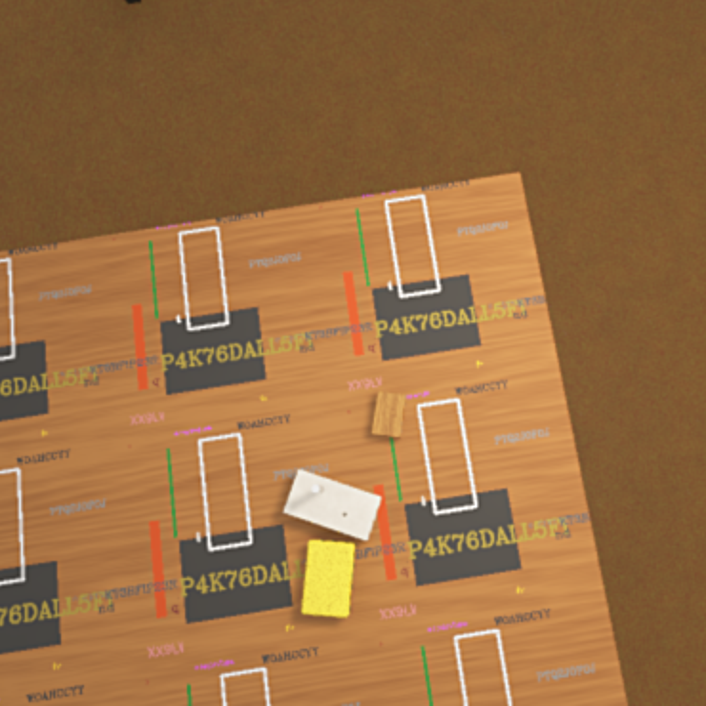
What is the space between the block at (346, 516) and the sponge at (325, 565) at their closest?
Approximately 1.0 centimetres.
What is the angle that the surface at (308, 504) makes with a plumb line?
Approximately 90 deg.
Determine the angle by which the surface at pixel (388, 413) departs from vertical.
Approximately 90 deg.
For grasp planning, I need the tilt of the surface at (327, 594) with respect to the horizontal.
Approximately 0 deg.
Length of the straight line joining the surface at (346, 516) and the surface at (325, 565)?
Approximately 6.5 centimetres.
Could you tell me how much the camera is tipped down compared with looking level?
Approximately 78 deg.
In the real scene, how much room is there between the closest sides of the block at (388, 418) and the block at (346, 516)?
Approximately 7.2 centimetres.
